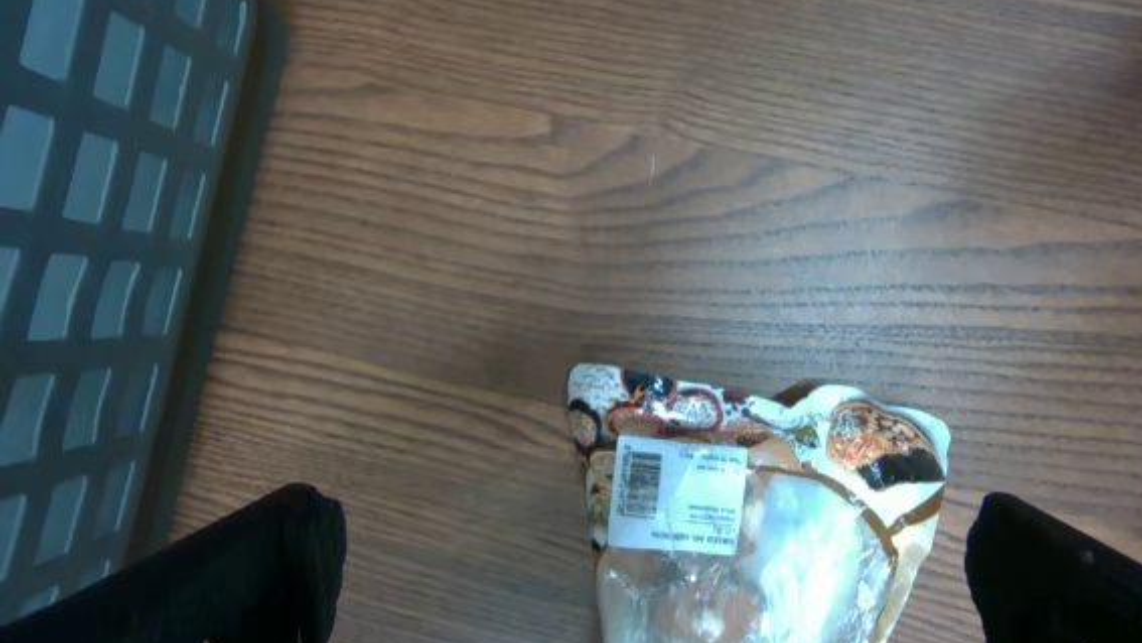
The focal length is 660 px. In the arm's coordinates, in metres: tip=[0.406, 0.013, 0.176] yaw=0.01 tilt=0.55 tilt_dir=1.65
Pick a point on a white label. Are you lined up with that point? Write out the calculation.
White label: pixel (677, 480)
Where the gripper would land: (662, 419)
Gap right in the picture: about 0.006 m
Gap up in the picture: about -0.022 m
Picture right, in the arm's axes = (cos(yaw), sin(yaw)) = (cos(0.01), sin(0.01)) = (1.000, 0.010)
Picture up, in the arm's axes = (-sin(yaw), cos(yaw)) = (-0.010, 1.000)
Move = gap right * picture right + gap up * picture up = 0.006 * (1.000, 0.010) + (-0.022) * (-0.010, 1.000) = (0.006, -0.022) m
New position = tip + move = (0.406, 0.013) + (0.006, -0.022) = (0.412, -0.009) m
Length of the move = sqrt(0.006^2 + (-0.022)^2) = 0.023 m
Lined up (within 0.02 m)? 0.023 >= 0.02, so no
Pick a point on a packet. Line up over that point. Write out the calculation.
Packet: pixel (762, 500)
Where the gripper would land: (662, 419)
Gap right in the picture: about 0.038 m
Gap up in the picture: about -0.030 m
Picture right, in the arm's axes = (cos(yaw), sin(yaw)) = (cos(0.01), sin(0.01)) = (1.000, 0.010)
Picture up, in the arm's axes = (-sin(yaw), cos(yaw)) = (-0.010, 1.000)
Move = gap right * picture right + gap up * picture up = 0.038 * (1.000, 0.010) + (-0.030) * (-0.010, 1.000) = (0.038, -0.030) m
New position = tip + move = (0.406, 0.013) + (0.038, -0.030) = (0.444, -0.017) m
Length of the move = sqrt(0.038^2 + (-0.030)^2) = 0.048 m
Already lined up (within 0.02 m)? 0.048 >= 0.02, so no
